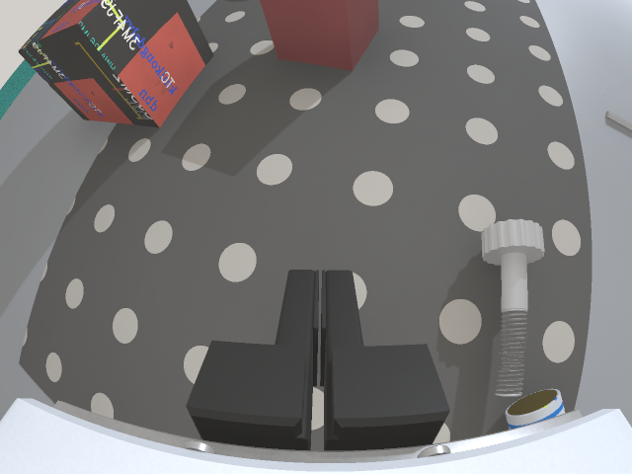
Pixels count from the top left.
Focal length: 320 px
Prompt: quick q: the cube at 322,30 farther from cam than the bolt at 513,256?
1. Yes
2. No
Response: 1

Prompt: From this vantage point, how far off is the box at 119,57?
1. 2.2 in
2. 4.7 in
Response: 2

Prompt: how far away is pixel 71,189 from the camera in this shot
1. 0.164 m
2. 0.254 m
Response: 1

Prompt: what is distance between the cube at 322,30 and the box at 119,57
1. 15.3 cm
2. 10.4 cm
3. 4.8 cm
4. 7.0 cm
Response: 2

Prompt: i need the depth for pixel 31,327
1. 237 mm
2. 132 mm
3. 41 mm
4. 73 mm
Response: 2

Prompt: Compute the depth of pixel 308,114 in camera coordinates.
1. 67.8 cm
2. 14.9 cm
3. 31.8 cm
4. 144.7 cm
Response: 2

